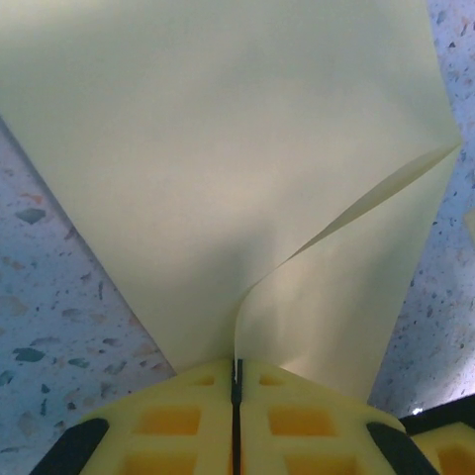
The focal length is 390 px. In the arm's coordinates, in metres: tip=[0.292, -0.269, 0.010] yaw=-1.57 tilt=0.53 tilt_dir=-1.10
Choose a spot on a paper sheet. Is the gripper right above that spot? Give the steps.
Paper sheet: pixel (202, 134)
Going straight down, the gripper lands at: (233, 375)
Gap right in the picture ≈ -0.008 m
Gap up in the picture ≈ 0.057 m
Picture right, in the arm's axes = (cos(yaw), sin(yaw)) = (cos(-1.57), sin(-1.57)) = (0.001, -1.000)
Picture up, in the arm's axes = (-sin(yaw), cos(yaw)) = (1.000, 0.001)
Move = gap right × picture right + gap up × picture up = -0.008 × (0.001, -1.000) + 0.057 × (1.000, 0.001) = (0.057, 0.008) m
Target = tip + move = (0.292, -0.269) + (0.057, 0.008) = (0.349, -0.261) m
Distance to move = √(0.057² + 0.008²) = 0.058 m
Lined up (within 0.02 m)? 0.058 ≥ 0.02, so no
